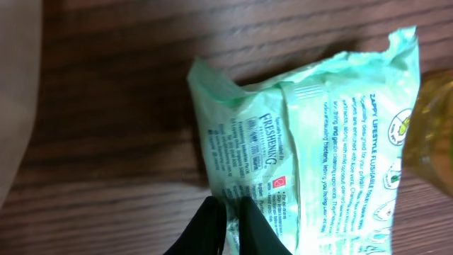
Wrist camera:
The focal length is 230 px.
hand-frame displacement to the bottle at (428, 149) ... 0.100 metres to the right / 0.014 metres up / 0.026 metres forward
